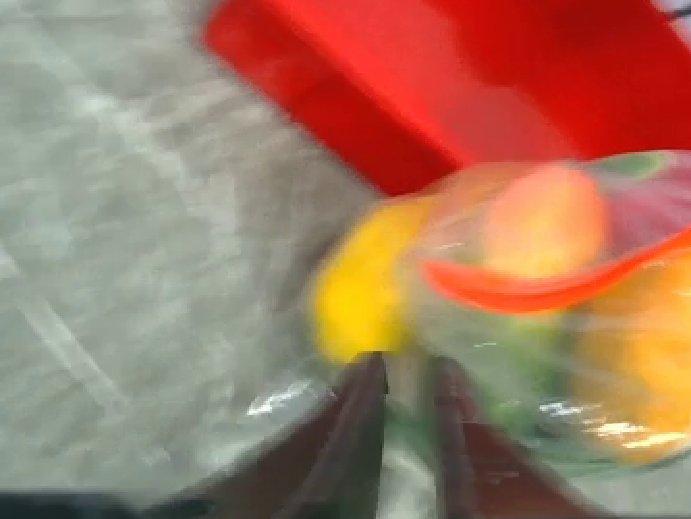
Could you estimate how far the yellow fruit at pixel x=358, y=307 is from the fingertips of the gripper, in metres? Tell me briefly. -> Measured from the fingertips, the yellow fruit at pixel x=358, y=307 is 0.165 metres away.
